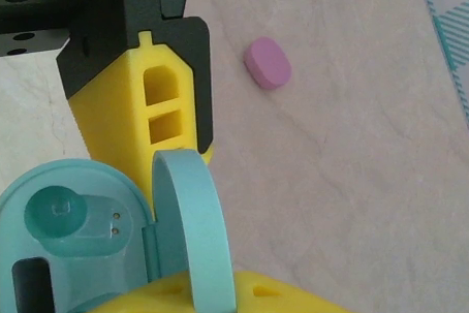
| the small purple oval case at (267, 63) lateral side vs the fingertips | Right |
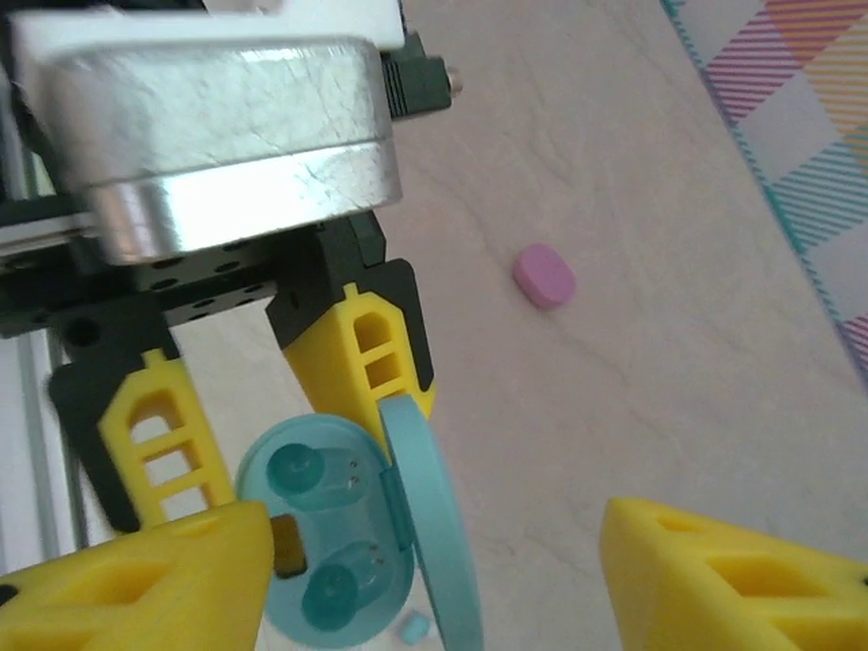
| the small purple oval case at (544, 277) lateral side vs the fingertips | Right |
